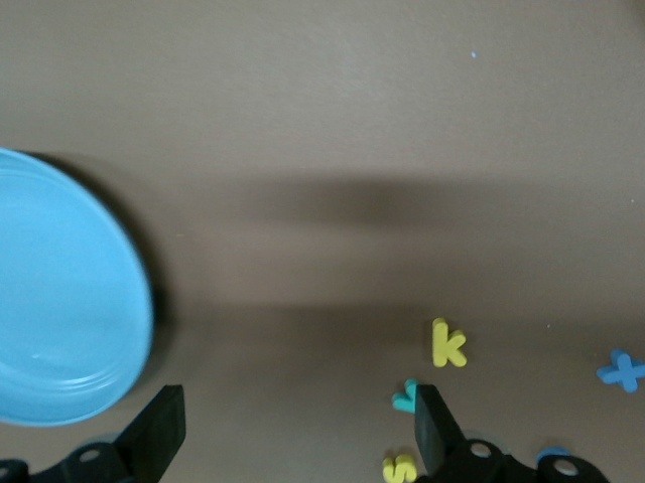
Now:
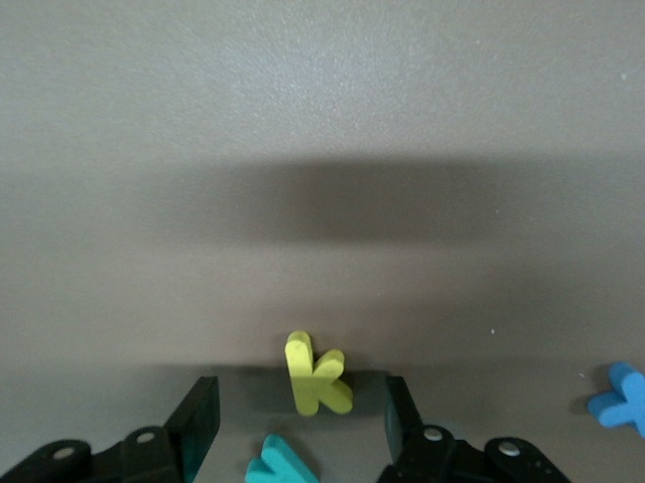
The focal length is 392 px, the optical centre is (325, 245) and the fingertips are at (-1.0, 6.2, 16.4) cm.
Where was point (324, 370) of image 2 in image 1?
[453, 341]
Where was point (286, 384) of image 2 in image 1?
[429, 346]
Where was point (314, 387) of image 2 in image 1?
[446, 349]
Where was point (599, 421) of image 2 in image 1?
[602, 380]
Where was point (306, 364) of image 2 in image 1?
[445, 337]
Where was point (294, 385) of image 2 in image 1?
[434, 348]
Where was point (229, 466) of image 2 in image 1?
[379, 399]
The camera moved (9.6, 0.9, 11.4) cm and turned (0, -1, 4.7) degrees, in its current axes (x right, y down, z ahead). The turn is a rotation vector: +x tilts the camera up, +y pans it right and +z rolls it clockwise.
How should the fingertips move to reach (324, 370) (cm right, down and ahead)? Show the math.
Same point in image 1: (453, 341)
Lens distortion: small
Without the rotation = (453, 341) rotated by (0, 1, -4.7) degrees = (468, 330)
Shift in x = 468 - 324 = 144 px
Pixels from centre = 468 - 325 = 143 px
Depth = (focal length * move right - pixels from centre * move ahead) / shift = (392 * 9.6 - 143 * 11.4) / 144 = (3763.2 - 1630.2) / 144 = 2133 / 144 = 14.8 cm
Right of the camera = (x - centre x) * depth / focal length = (324 - 325) * 14.8 / 392 = 0.0 cm
Down from the camera = (y - centre y) * depth / focal length = (370 - 245) * 14.8 / 392 = 4.7 cm
From the fingertips = (right, down, depth) - fingertips = (0.0, 4.7, 14.8) - (-1.0, 6.2, 16.4) = (1.0, -1.5, -1.6) cm
Between the fingers? maybe
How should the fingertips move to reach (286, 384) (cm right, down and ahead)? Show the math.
Same point in image 1: (429, 346)
Lens distortion: small
Without the rotation = (429, 346) rotated by (0, 1, -4.7) degrees = (444, 337)
Shift in x = 444 - 286 = 158 px
Pixels from centre = 444 - 325 = 119 px
Depth = (focal length * move right - pixels from centre * move ahead) / shift = (392 * 9.6 - 119 * 11.4) / 158 = (3763.2 - 1356.6) / 158 = 2406.6 / 158 = 15.2 cm
Right of the camera = (x - centre x) * depth / focal length = (286 - 325) * 15.2 / 392 = -1.5 cm
Down from the camera = (y - centre y) * depth / focal length = (384 - 245) * 15.2 / 392 = 5.4 cm
From the fingertips = (right, down, depth) - fingertips = (-1.5, 5.4, 15.2) - (-1.0, 6.2, 16.4) = (-0.5, -0.8, -1.2) cm
Between the fingers? yes
